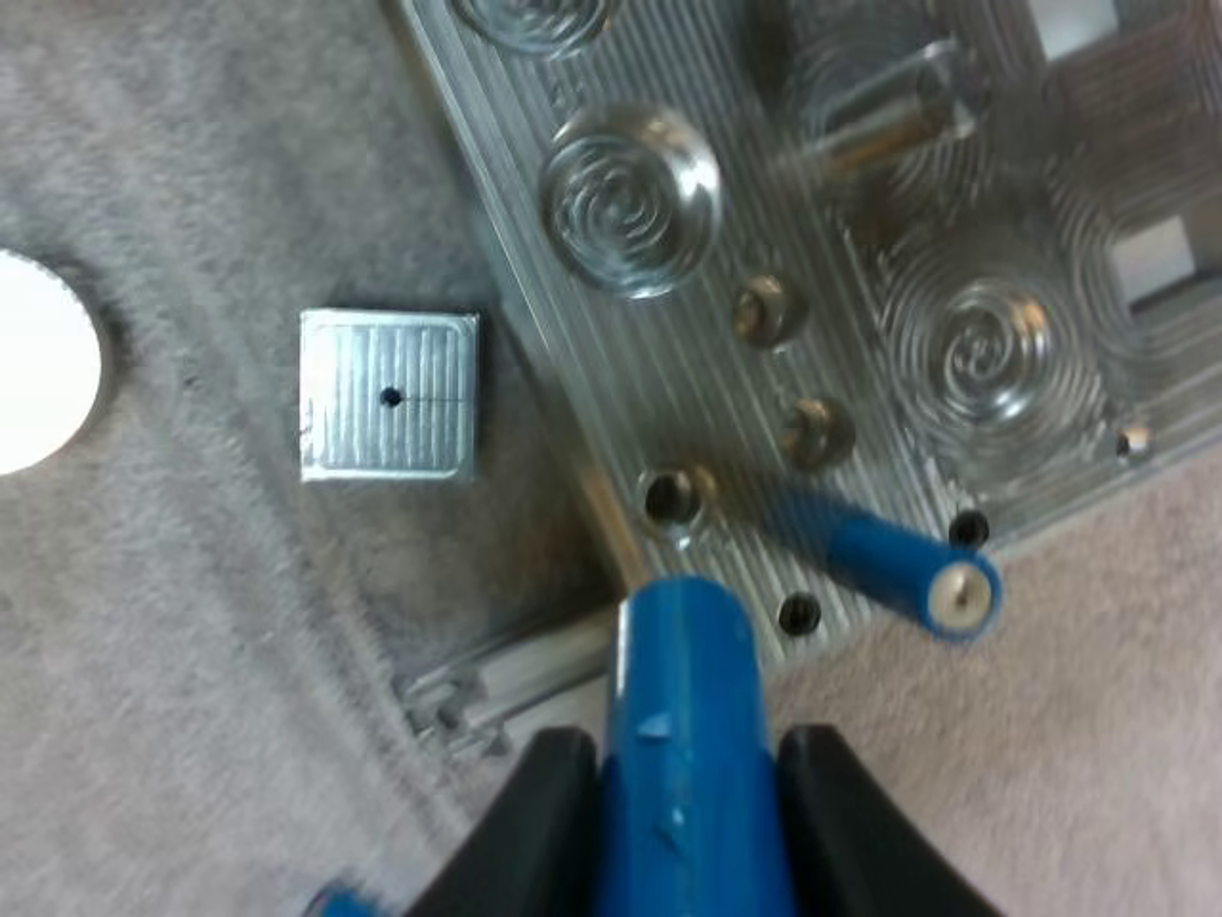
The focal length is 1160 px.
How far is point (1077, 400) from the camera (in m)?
0.280
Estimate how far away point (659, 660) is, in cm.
11.5
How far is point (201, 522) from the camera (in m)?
0.292
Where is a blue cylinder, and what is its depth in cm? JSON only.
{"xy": [694, 845], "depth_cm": 9.0}
